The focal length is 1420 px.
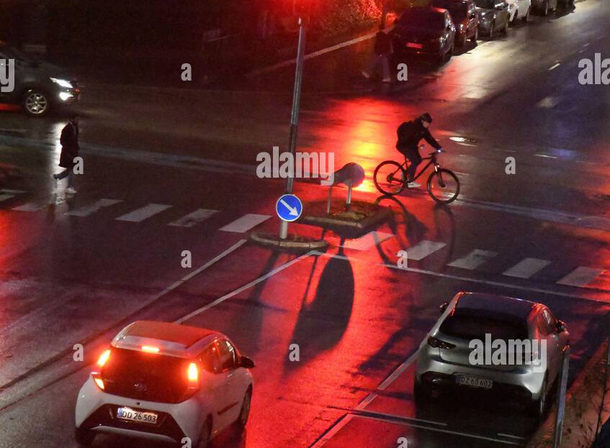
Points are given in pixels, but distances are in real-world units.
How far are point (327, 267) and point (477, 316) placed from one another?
21.8ft

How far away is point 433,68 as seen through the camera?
155 ft

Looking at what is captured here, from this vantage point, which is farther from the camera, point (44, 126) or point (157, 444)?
point (44, 126)

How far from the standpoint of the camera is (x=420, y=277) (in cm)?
2333

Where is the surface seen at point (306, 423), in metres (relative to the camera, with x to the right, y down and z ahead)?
(0.02, 2.22, 15.90)

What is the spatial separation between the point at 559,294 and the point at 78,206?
9.00 metres

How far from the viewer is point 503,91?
4379cm

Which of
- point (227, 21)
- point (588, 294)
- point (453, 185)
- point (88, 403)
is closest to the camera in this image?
point (88, 403)

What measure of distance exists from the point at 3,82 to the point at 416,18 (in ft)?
57.0

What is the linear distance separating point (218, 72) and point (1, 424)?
2948cm

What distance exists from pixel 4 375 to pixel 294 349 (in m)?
3.95

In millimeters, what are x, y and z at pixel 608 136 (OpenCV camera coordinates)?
(8244, -2370, 38710)

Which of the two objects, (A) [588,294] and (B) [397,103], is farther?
(B) [397,103]

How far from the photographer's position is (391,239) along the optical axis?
85.5ft

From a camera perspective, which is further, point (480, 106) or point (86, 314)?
point (480, 106)

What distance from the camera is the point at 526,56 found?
166 ft

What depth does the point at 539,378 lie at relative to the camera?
16.9 metres

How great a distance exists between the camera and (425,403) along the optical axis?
56.2ft

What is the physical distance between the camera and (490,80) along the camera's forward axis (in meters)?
45.7

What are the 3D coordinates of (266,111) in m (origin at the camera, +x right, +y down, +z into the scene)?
(-1.04, -3.00, 37.95)

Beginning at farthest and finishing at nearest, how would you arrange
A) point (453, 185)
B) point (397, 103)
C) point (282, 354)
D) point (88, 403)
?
point (397, 103) > point (453, 185) > point (282, 354) > point (88, 403)

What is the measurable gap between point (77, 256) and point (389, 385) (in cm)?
699

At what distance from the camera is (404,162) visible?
29.7 meters
